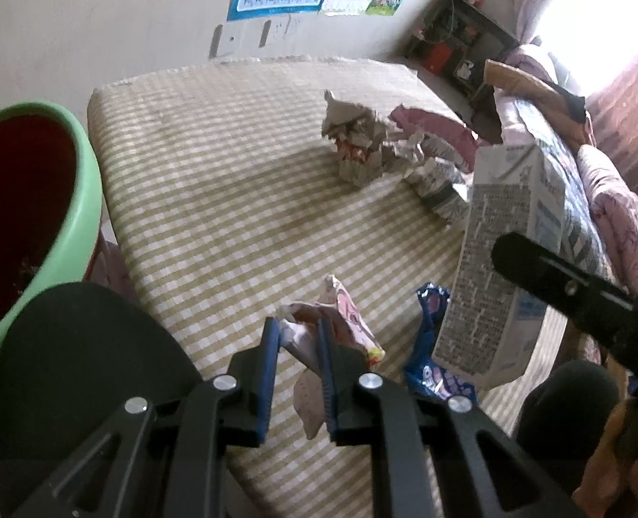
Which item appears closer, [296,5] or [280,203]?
[280,203]

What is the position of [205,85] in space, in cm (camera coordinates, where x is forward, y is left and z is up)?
(25.4, 11.7, 18.3)

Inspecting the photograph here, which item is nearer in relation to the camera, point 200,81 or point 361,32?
point 200,81

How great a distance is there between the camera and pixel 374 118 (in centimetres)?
23.8

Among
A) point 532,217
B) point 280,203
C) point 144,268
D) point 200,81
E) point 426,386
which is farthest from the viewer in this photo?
point 200,81

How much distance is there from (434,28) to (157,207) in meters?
2.52

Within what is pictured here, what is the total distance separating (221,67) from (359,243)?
25.9 centimetres

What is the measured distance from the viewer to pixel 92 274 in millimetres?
157

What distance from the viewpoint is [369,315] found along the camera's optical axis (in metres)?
0.21

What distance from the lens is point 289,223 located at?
0.22 meters

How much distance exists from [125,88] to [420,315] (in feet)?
1.17

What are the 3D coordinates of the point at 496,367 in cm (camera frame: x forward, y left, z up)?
(10.2, -7.6, -4.6)

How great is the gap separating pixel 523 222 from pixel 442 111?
43.6cm

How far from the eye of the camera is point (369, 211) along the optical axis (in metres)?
0.25

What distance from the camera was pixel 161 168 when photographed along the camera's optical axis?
0.638ft

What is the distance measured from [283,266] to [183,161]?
11.7 centimetres

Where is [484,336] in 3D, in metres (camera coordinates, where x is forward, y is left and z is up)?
(0.108, -0.071, -0.033)

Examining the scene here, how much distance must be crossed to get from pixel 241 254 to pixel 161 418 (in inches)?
5.27

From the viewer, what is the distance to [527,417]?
0.682ft

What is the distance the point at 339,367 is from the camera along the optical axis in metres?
0.09

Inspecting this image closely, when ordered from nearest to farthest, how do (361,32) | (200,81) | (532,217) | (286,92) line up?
1. (532,217)
2. (200,81)
3. (286,92)
4. (361,32)

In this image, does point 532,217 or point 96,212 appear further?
point 96,212

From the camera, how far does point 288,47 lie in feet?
2.40
